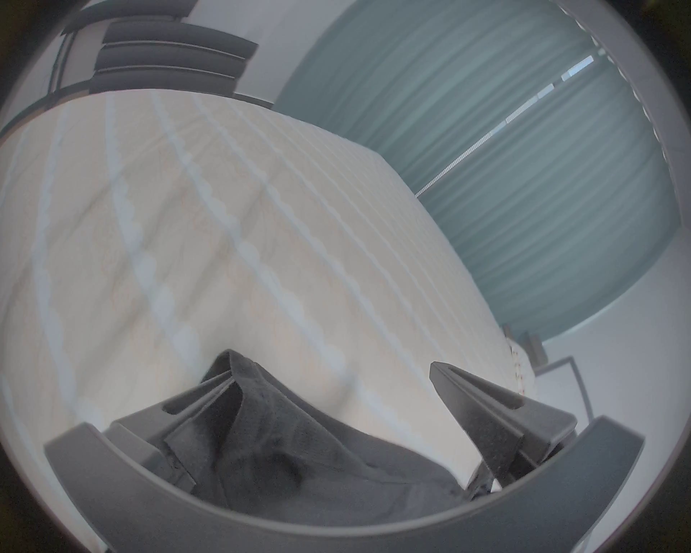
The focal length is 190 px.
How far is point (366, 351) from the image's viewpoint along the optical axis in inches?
7.07

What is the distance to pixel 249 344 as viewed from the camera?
113 mm

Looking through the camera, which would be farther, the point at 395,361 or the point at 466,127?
the point at 466,127

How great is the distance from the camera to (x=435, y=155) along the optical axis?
3.513ft

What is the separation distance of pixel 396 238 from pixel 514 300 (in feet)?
5.111

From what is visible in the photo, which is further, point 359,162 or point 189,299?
point 359,162

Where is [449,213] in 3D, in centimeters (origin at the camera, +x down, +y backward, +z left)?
(-44.9, -120.5, -75.5)

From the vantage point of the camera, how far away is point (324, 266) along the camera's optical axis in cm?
20.0

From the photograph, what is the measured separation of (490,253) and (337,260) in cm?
145.9

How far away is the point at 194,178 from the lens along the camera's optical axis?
0.140 meters

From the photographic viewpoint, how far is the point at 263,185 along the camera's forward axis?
0.202 m

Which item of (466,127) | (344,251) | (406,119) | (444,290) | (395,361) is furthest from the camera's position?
(406,119)

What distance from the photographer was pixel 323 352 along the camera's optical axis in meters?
0.148

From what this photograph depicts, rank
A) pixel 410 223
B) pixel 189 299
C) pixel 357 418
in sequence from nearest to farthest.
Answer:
1. pixel 189 299
2. pixel 357 418
3. pixel 410 223

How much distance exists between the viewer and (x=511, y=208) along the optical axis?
0.957 metres

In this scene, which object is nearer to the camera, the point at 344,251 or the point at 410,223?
the point at 344,251

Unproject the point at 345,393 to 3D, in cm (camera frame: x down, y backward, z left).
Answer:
(9.8, -14.1, -0.1)

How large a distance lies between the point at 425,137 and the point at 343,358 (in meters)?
1.459

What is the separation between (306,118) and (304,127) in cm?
143.3

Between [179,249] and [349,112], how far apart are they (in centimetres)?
167.1

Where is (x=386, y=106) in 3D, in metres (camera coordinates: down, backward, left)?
(-1.219, -1.039, -0.304)

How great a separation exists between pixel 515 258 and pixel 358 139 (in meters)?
1.502

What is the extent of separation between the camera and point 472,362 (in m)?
0.371
